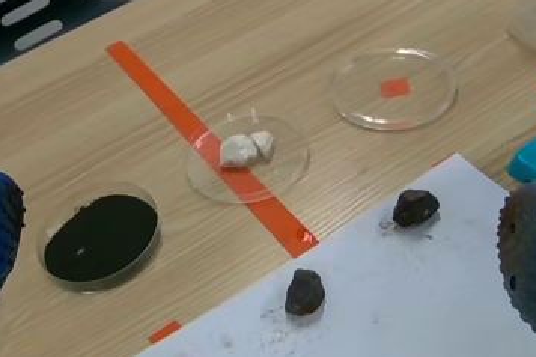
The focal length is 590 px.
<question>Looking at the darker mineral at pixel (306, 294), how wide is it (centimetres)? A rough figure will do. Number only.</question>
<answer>2</answer>
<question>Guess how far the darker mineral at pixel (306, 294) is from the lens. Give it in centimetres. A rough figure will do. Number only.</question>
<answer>33</answer>
